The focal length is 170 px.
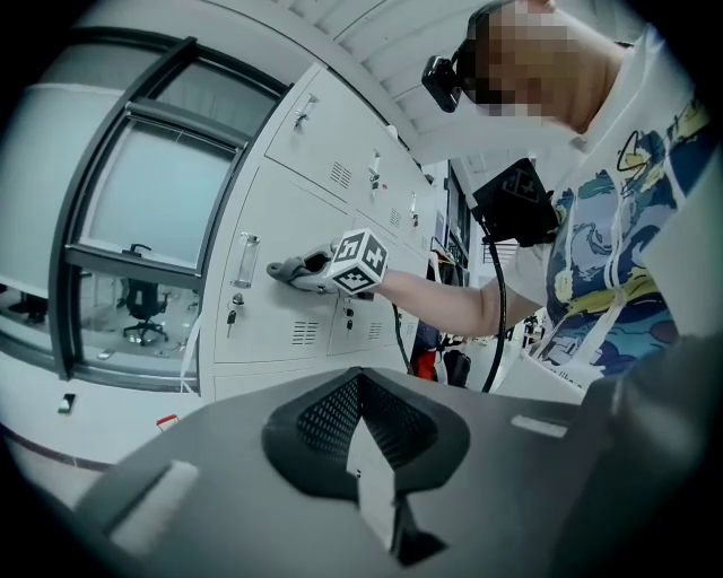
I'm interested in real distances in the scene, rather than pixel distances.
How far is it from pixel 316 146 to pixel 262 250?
0.315 m

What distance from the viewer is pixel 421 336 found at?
1186mm

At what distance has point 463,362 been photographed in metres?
1.515

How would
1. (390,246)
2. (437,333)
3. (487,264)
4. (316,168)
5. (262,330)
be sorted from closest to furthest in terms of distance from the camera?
(262,330) < (316,168) < (390,246) < (437,333) < (487,264)

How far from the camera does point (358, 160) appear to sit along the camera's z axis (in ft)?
1.581

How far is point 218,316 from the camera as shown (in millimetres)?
274

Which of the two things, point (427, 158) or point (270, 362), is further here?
point (427, 158)

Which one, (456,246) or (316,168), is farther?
(456,246)

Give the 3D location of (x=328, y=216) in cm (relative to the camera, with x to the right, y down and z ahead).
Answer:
(-8.8, -18.5, 43.0)

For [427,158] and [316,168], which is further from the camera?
[427,158]

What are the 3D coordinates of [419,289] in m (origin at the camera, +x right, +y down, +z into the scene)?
(0.114, 0.008, 0.323)

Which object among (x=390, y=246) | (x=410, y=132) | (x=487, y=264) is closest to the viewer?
(x=390, y=246)

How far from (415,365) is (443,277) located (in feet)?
2.818

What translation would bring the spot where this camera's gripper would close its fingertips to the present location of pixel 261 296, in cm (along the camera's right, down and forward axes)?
(-22.1, -3.0, 22.4)

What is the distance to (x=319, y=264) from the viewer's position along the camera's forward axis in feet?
1.170

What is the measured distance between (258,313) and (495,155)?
5469mm

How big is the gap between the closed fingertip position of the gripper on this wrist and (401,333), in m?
0.713

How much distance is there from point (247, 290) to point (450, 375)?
1930 mm

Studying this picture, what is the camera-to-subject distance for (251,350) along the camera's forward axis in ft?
1.061

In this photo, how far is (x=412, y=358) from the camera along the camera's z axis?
4.522ft

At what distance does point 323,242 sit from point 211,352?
36.1 centimetres

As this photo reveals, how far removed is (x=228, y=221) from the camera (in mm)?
270

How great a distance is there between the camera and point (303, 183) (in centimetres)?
36.8

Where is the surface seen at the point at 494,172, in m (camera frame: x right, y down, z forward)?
(3.532, -3.026, 3.353)

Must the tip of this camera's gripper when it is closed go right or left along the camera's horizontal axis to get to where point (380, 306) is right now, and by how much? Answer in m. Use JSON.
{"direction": "right", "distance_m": 0.062}

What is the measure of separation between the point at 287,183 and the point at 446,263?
1579 mm

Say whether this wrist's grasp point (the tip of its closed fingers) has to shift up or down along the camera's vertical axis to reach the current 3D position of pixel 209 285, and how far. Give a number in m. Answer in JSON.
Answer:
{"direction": "up", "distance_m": 0.054}
